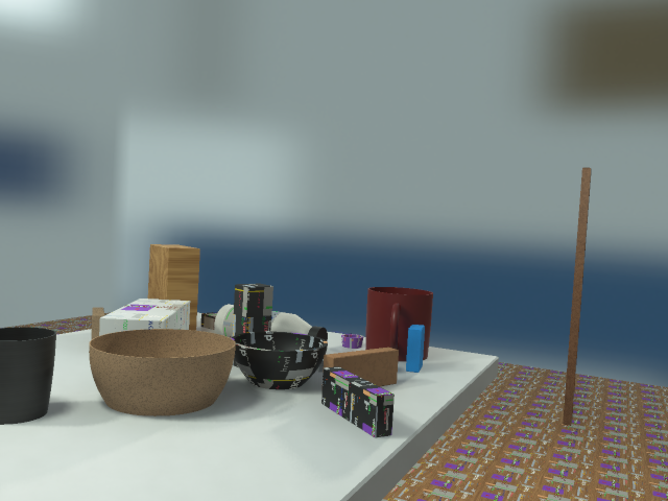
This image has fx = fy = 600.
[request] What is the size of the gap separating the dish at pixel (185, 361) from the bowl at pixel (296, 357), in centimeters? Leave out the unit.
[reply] 1.2
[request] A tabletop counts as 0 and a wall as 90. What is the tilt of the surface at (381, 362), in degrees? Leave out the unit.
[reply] 90
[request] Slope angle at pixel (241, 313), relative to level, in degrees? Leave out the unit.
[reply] 90
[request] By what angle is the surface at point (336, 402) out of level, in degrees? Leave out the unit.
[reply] 90
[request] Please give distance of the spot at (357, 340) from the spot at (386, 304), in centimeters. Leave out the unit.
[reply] 9.3
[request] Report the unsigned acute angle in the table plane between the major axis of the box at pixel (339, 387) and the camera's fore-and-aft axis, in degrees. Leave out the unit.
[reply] 28
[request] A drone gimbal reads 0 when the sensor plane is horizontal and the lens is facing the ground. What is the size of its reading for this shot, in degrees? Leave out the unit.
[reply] 87
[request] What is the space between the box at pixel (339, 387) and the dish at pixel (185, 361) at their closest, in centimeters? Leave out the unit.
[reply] 8.6
